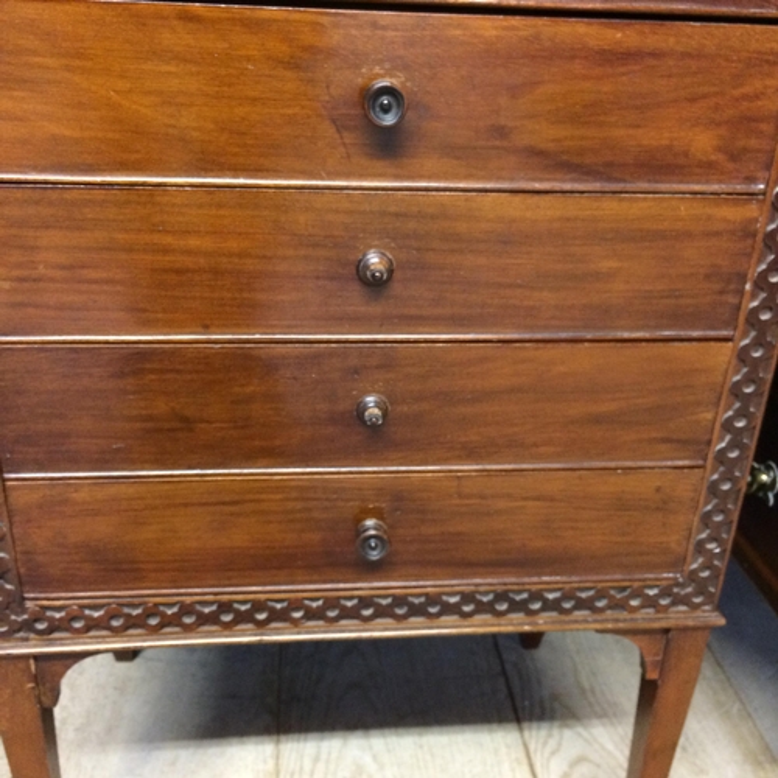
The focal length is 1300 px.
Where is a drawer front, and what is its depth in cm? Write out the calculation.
Position in the image: (330, 526)
Edges: (17, 540), (690, 522)
Size in pixels = sqrt((690 - 17)**2 + (540 - 522)**2) = 673 px
Actual size ~ 43.0 cm
Depth = focal length * actual size / size in pixels = 1300 * 43.0 / 673 = 83.1 cm
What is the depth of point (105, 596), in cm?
82.8
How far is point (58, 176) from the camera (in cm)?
72.1
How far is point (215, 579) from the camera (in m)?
0.835
